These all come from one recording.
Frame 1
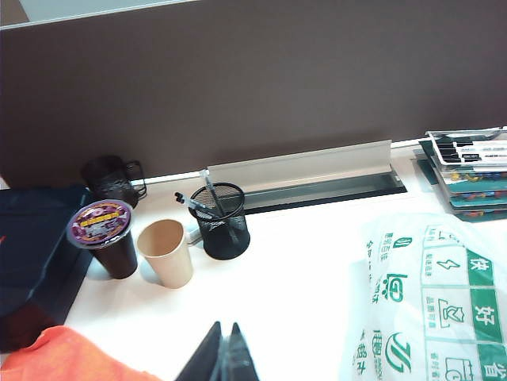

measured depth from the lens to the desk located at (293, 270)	57.2 cm.
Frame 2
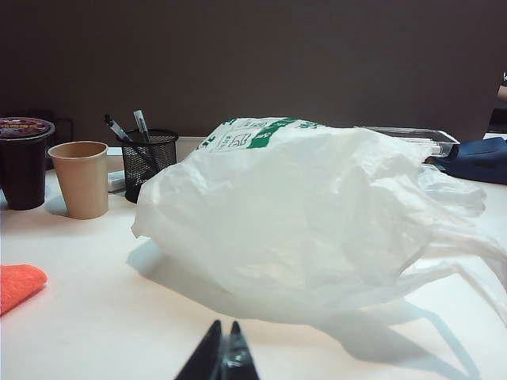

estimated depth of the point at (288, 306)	35.8 cm.
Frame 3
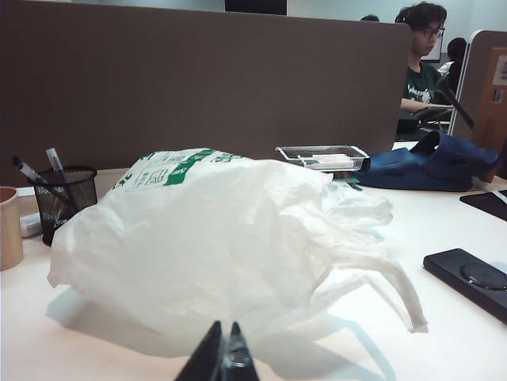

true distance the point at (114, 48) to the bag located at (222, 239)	49.8 cm.
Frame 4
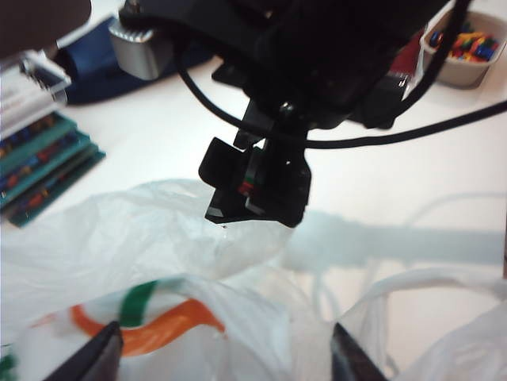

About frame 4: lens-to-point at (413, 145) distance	48.0 cm.
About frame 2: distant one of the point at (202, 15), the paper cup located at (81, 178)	The point at (202, 15).
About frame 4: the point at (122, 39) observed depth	18.1 cm.
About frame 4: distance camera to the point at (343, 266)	36.2 cm.
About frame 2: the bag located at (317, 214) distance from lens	31.4 cm.
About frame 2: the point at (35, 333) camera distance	31.4 cm.
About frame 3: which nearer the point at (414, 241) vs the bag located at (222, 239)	The bag located at (222, 239).
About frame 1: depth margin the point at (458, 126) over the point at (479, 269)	39.2 cm.
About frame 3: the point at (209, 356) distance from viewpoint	8.2 cm.
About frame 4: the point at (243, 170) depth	18.7 cm.
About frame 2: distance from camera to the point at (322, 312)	35.5 cm.
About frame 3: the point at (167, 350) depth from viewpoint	34.8 cm.
